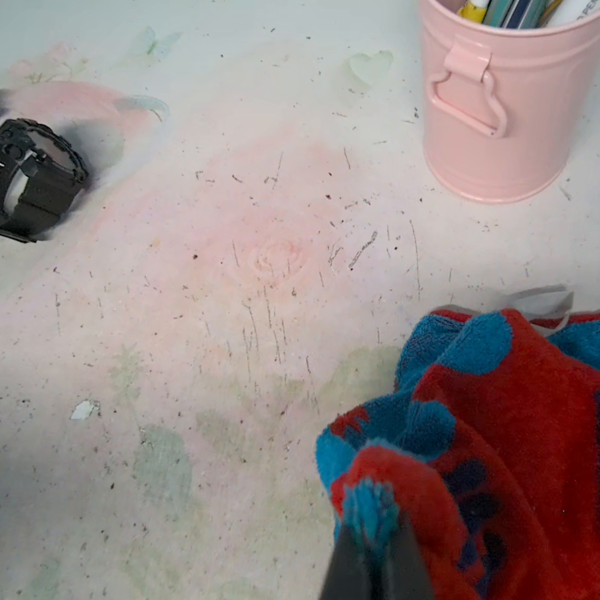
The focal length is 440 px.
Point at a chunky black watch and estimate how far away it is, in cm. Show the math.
Location: (28, 150)
Edge pixels: (2, 235), (53, 133)
Apparent span = √((53 − 2)² + (235 − 133)²) = 114 px
True span ≈ 7.5 cm
Distance = focal length × true span / apparent span = 440 × 7.5 / 114 = 28.9 cm
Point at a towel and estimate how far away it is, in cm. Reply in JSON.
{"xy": [524, 446], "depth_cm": 18.1}
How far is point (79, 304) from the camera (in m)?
0.295
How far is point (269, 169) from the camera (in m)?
0.320
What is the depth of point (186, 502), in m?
0.236
